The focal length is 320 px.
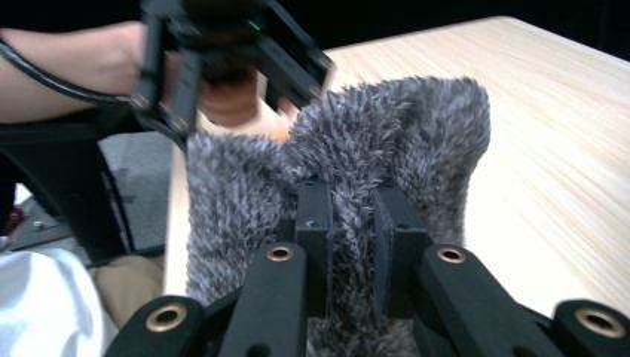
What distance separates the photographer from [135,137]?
167.1cm

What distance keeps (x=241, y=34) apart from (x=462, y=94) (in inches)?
5.47

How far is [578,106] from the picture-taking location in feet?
1.213

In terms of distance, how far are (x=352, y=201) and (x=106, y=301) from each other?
0.339m

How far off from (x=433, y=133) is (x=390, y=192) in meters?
0.024

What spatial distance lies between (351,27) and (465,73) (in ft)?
2.488

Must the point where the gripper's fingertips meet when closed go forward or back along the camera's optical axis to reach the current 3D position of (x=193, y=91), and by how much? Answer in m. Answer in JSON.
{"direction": "forward", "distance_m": 0.060}

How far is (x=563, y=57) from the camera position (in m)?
0.459

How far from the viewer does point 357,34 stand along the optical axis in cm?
112.8

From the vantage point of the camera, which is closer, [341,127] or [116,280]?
[341,127]

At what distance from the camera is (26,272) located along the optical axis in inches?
12.02

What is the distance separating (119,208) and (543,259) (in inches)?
21.56

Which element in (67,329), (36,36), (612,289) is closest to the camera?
(612,289)

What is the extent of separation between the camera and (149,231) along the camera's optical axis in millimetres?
1192

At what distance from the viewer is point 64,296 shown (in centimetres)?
29.5

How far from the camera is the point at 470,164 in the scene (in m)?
0.110

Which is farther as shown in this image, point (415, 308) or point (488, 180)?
point (488, 180)

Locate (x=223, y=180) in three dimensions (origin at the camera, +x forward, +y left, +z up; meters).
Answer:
(0.092, 0.026, 0.000)

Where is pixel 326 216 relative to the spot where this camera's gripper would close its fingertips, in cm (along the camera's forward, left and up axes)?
(-3.4, 0.6, -0.1)

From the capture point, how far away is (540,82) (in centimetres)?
41.5

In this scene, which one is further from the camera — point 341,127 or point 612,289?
point 612,289

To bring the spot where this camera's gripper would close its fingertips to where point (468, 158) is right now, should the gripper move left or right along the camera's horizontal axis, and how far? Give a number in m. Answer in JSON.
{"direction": "right", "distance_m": 0.043}

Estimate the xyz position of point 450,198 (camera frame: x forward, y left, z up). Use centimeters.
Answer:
(11.1, -4.7, -0.7)

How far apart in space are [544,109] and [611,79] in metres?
0.122

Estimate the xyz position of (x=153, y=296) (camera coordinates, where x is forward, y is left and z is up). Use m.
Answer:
(0.332, 0.166, -0.121)

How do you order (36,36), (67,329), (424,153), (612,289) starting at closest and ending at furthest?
(424,153) < (612,289) < (67,329) < (36,36)

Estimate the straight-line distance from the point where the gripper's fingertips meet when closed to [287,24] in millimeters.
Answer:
138
